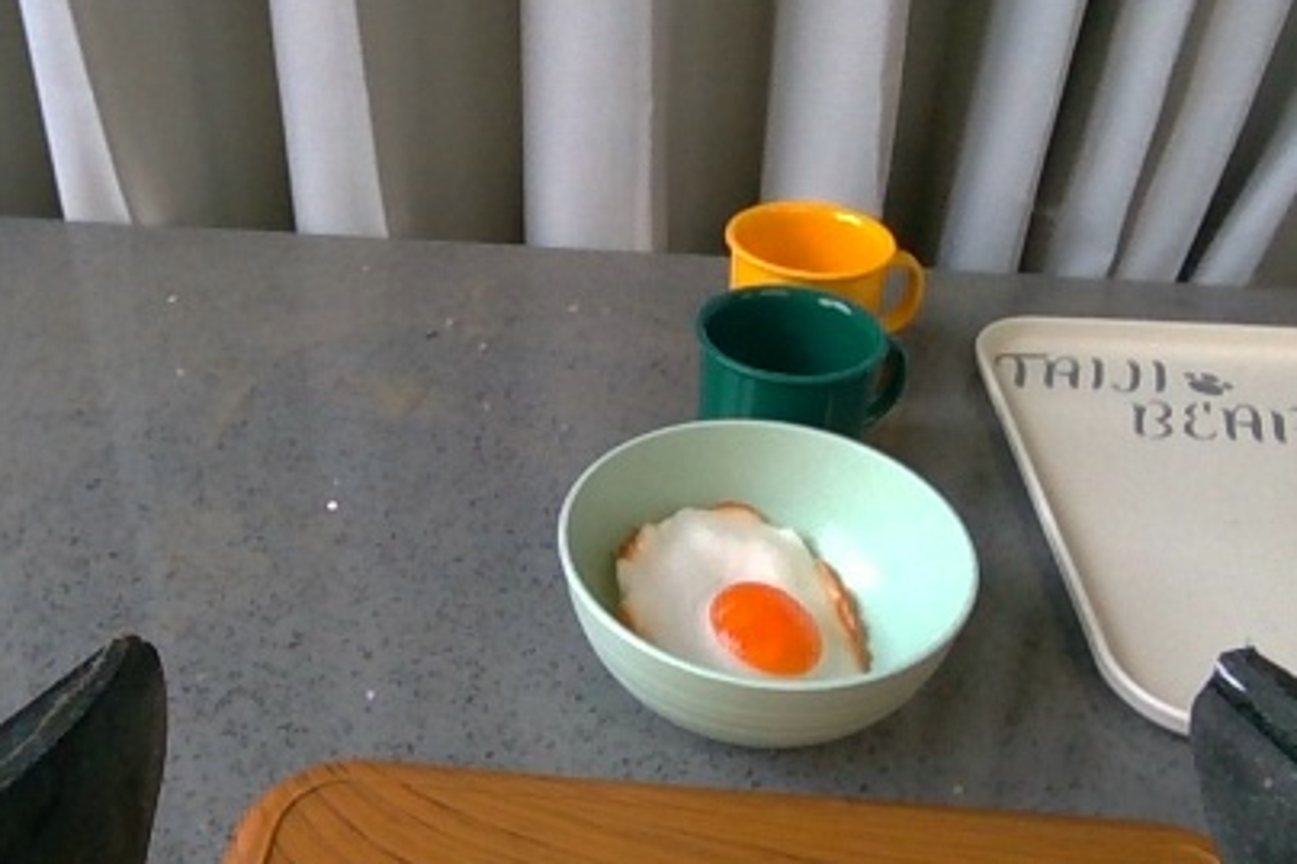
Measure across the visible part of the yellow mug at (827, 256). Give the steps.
Actual size ≈ 9.7 cm
Endpoints: (726, 229), (924, 283)
Apparent size = √((924 − 726)² + (283 − 229)²) = 205 px
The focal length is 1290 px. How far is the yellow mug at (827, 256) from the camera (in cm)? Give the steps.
Depth = focal length × actual size / apparent size = 1290 × 9.7 / 205 = 61.0 cm
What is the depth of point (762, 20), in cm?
65.4
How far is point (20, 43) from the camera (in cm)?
71.0
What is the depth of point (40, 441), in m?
0.550
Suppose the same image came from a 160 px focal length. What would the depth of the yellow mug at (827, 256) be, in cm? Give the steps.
Depth = focal length × actual size / apparent size = 160 × 9.7 / 205 = 7.6 cm
